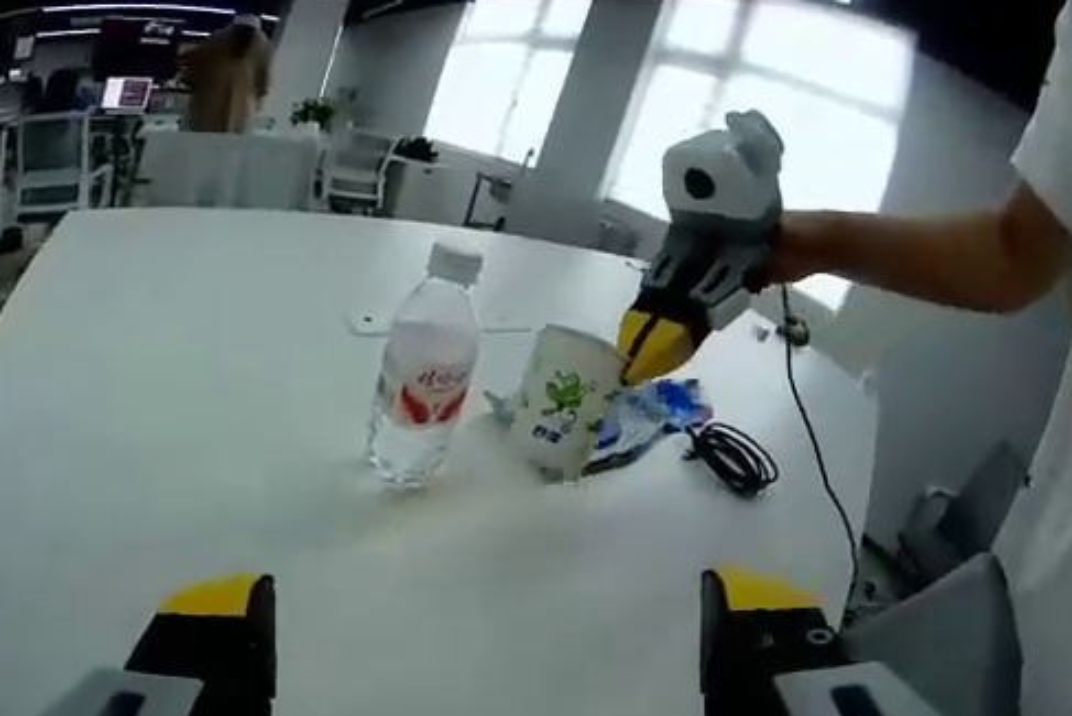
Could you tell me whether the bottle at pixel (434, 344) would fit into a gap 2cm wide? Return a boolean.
false
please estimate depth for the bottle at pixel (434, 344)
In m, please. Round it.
Roughly 0.28m from the viewpoint.
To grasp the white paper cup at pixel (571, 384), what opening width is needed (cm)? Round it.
The white paper cup at pixel (571, 384): about 5cm.
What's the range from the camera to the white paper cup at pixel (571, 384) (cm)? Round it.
About 27cm from the camera.
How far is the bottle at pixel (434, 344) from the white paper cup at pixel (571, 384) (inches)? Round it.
Best guess: 3in.
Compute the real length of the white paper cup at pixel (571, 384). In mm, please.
91mm, roughly.
